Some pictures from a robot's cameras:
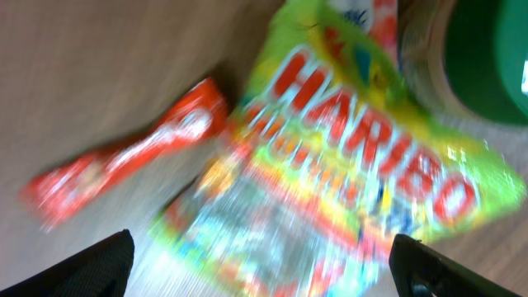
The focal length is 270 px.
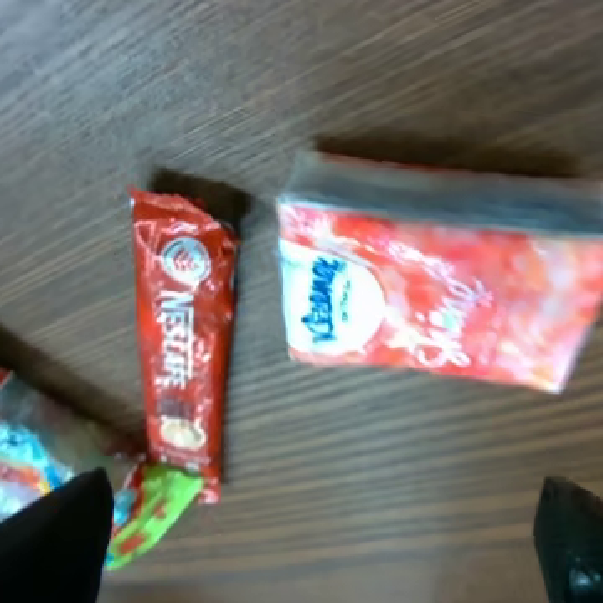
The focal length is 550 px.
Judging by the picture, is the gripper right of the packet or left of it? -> left
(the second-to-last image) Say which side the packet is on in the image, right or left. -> left
